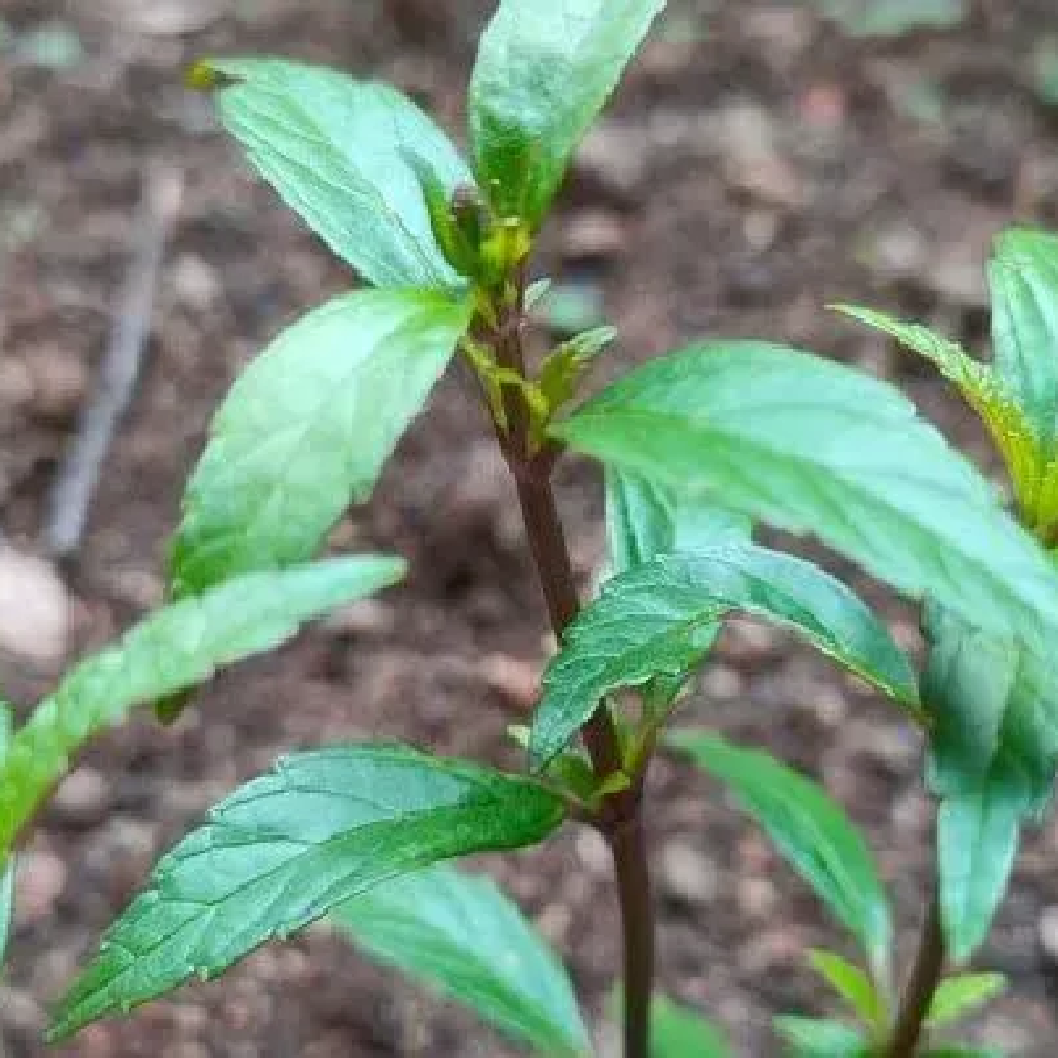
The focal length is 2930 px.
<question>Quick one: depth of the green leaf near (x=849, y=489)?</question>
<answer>24.7 centimetres.</answer>
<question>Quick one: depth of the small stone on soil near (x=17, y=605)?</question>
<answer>48.1 centimetres.</answer>
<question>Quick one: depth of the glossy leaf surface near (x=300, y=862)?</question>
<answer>28.7 centimetres.</answer>
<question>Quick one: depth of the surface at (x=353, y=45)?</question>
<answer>60.9 centimetres.</answer>
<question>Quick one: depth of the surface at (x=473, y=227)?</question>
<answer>27.3 centimetres.</answer>
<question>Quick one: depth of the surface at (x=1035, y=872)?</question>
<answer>45.4 centimetres.</answer>
